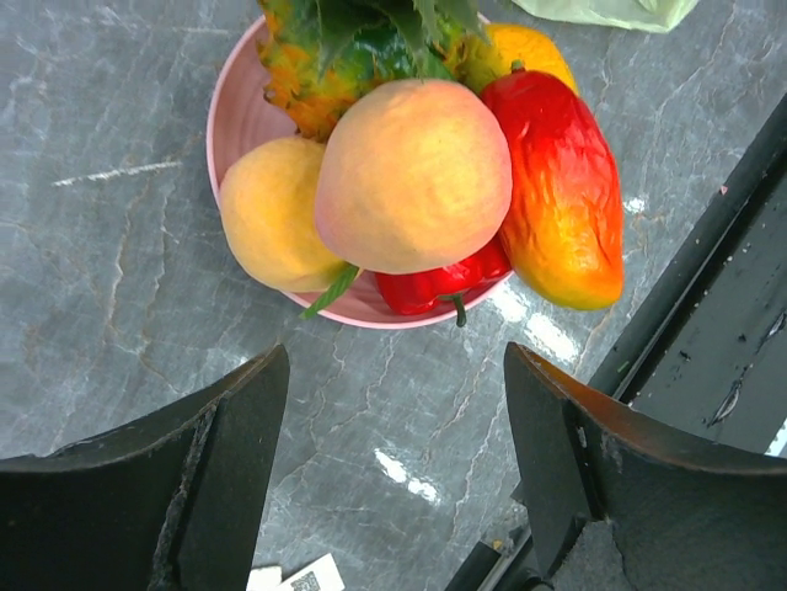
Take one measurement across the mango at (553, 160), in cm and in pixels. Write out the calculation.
True span ≈ 10.5 cm
Edges: (542, 71), (572, 308)
Span in pixels = sqrt((572 - 542)^2 + (308 - 71)^2) = 239 px
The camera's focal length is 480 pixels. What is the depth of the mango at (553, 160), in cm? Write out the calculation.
Distance = focal length * true span / span in pixels = 480 * 10.5 / 239 = 21.1 cm
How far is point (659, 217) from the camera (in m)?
0.341
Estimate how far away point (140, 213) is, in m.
0.271
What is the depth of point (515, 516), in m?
0.337
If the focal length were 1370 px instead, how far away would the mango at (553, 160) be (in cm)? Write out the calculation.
Distance = focal length * true span / span in pixels = 1370 * 10.5 / 239 = 60.2 cm
